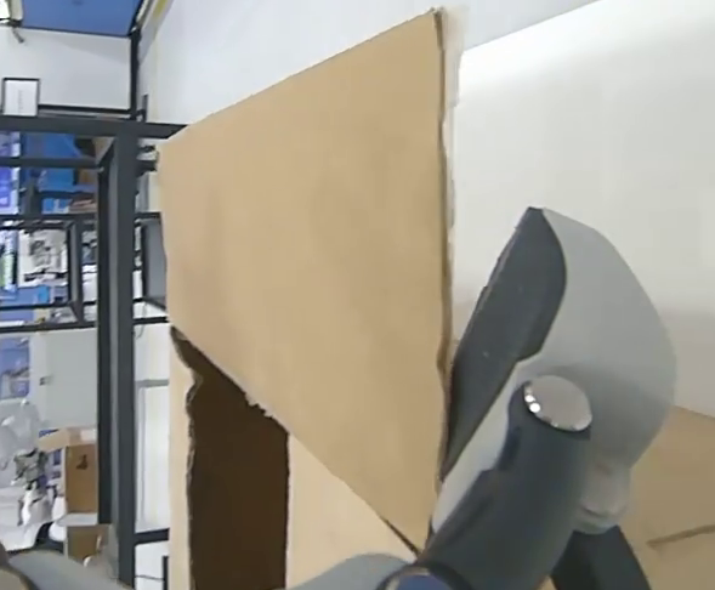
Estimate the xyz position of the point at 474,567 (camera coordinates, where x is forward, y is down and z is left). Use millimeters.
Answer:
(72, 29, -11)

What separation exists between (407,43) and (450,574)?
8.9 cm

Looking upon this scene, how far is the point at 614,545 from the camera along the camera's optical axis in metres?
0.09

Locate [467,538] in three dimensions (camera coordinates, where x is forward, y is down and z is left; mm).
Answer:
(74, 27, -11)

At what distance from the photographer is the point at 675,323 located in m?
0.27

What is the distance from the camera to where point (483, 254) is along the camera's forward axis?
0.36 meters

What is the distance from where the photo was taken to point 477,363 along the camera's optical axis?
0.10 metres

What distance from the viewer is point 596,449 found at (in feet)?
0.28

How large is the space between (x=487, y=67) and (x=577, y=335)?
0.29m

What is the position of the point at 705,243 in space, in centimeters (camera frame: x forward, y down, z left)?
(25.3, -1.9, -13.2)

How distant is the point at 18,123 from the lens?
67.2cm

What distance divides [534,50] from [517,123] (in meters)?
0.04

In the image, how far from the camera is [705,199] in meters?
0.25

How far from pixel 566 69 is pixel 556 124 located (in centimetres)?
2.7

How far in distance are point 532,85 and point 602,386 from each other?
26.4 cm

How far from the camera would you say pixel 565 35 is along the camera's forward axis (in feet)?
0.96

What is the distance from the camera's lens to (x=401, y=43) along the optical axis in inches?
4.53
